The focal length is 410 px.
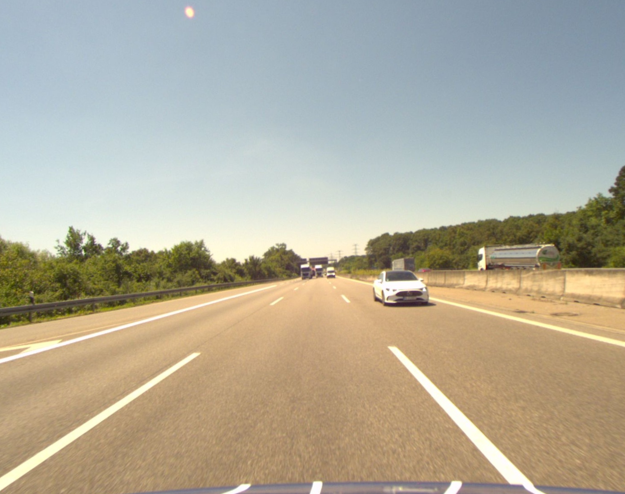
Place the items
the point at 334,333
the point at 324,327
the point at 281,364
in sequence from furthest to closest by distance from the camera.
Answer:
the point at 324,327 → the point at 334,333 → the point at 281,364

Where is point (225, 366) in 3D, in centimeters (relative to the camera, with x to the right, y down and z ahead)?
(-157, 216, 728)

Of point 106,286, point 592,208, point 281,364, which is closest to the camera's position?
point 281,364

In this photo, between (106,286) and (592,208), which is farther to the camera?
(592,208)

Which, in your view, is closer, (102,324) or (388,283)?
(102,324)

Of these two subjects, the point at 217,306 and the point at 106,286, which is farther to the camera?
the point at 106,286

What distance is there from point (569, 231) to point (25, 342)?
6852 centimetres

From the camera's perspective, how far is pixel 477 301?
18.4 meters

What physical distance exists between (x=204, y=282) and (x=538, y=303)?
117ft

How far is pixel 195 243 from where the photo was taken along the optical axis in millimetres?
58159

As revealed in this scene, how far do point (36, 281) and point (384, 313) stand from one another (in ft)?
64.2

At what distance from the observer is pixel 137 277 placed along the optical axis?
38.3m

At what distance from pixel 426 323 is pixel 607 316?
5139 millimetres

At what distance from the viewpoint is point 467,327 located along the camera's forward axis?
10835 millimetres

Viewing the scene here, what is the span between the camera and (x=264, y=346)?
9.00 meters

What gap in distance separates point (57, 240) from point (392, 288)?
2792cm

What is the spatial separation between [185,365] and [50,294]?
18426mm

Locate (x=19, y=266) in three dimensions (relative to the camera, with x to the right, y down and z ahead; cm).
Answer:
(-1808, 127, 2551)

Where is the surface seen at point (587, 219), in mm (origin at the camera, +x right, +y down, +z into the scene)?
(45298, -4291, 67328)

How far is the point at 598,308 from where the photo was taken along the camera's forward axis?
1293 cm

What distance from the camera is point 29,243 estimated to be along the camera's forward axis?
177ft

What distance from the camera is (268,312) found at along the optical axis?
1673cm

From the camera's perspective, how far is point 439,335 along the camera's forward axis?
9.81m
